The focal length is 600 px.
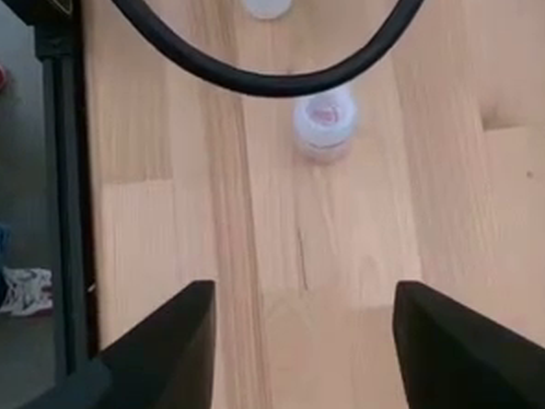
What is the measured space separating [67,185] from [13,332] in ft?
2.98

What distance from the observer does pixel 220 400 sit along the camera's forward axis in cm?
34.3

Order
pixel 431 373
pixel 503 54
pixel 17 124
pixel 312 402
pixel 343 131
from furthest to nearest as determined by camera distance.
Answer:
1. pixel 17 124
2. pixel 503 54
3. pixel 312 402
4. pixel 343 131
5. pixel 431 373

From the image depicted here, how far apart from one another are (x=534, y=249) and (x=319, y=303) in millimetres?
128

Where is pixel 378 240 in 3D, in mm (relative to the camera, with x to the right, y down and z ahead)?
(62, 21, 352)

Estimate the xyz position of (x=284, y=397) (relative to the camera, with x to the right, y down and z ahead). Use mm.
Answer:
(7, 109, 341)

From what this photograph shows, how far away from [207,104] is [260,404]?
0.596 feet

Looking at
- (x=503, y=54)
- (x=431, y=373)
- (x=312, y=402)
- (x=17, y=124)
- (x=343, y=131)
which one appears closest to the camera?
(x=431, y=373)

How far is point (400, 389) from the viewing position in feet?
1.11

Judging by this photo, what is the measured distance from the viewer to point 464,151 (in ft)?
1.17

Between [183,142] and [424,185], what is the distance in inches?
5.81

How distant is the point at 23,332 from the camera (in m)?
1.15

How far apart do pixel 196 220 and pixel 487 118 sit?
0.18 metres

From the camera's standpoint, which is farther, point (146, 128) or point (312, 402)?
point (146, 128)

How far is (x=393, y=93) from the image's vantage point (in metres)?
0.36

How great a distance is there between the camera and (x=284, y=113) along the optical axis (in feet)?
1.20

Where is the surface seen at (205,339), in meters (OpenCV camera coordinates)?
(-0.010, 0.020, 0.087)

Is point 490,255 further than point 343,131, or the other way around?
point 490,255

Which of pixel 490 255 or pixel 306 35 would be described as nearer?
pixel 490 255

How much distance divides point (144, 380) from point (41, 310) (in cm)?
116.1

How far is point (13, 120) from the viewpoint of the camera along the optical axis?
122.7 centimetres

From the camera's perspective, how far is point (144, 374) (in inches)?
2.71

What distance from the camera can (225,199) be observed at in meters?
0.36
